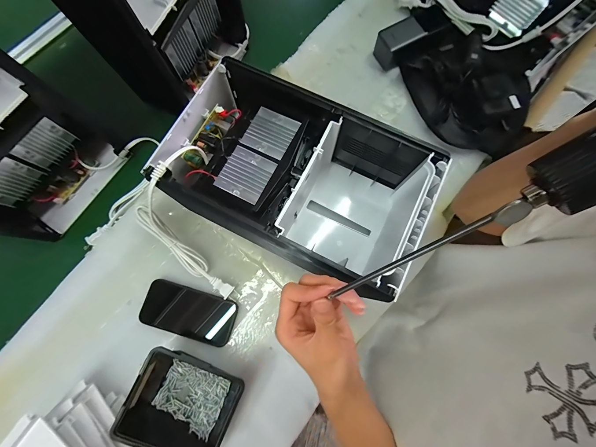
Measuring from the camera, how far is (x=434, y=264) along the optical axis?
0.48 meters

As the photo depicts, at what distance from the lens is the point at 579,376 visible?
0.20 m

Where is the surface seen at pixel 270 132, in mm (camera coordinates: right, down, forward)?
(-40, -129, 363)

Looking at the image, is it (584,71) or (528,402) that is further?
(584,71)

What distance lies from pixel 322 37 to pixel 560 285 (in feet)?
1.83

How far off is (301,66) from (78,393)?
0.66m

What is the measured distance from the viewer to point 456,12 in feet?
1.66

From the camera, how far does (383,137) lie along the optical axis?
346 mm

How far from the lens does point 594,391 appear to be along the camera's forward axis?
19.4 cm

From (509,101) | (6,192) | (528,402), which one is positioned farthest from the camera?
(509,101)

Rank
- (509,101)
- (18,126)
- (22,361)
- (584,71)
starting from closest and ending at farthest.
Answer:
(18,126) < (22,361) < (509,101) < (584,71)

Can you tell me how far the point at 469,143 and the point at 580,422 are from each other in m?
0.43

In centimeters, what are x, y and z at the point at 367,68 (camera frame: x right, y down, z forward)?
(14.2, -31.7, 52.4)

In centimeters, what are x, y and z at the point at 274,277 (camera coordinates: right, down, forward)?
(-4.0, 9.1, 43.1)

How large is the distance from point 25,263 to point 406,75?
2.05 meters

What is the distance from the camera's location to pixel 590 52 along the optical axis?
718 mm

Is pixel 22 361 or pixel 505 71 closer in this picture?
pixel 22 361

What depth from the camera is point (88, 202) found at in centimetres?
47.4

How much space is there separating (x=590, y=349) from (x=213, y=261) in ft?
1.48

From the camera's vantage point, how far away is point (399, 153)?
14.32 inches

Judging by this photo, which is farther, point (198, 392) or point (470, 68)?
point (470, 68)

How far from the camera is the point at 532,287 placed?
28.7 cm

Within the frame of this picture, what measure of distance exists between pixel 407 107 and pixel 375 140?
0.707 ft
